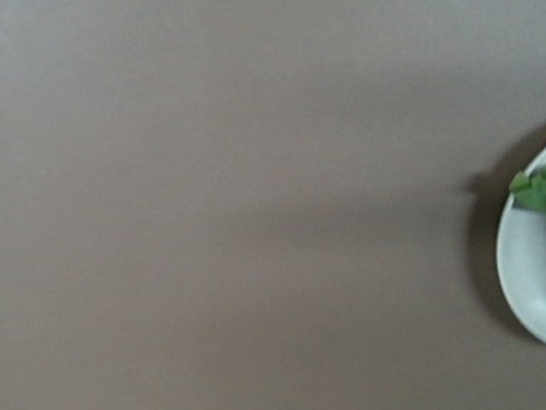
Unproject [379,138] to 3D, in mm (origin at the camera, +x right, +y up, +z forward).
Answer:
(79, 51, 508)

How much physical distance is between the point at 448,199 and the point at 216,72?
0.206m

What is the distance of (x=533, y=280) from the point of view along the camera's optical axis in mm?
541

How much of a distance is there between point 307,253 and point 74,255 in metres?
0.184

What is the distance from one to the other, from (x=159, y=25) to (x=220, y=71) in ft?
0.179

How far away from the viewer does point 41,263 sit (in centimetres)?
49.6

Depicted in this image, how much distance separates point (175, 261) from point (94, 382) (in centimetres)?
12.6

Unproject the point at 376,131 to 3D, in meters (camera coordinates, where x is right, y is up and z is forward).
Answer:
(0.077, 0.056, 0.506)

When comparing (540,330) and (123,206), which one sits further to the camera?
(540,330)

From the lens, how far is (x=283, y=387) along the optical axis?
1.805 ft

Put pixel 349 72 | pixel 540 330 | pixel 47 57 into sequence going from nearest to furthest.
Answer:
pixel 47 57, pixel 349 72, pixel 540 330

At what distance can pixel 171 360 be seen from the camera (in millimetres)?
531

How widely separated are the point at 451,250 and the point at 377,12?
0.642 feet

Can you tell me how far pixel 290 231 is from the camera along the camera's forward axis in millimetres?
517

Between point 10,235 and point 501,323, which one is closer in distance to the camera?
point 10,235

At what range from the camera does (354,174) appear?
51.3 cm

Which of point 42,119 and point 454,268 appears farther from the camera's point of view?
point 454,268

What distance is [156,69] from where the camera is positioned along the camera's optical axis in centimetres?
47.2

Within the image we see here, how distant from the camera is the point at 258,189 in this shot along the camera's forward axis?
50.5 centimetres

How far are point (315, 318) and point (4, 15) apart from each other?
0.336 m

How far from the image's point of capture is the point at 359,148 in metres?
0.508

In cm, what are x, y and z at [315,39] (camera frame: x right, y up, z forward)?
(3.0, 12.1, 48.3)

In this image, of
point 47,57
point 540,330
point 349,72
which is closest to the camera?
point 47,57
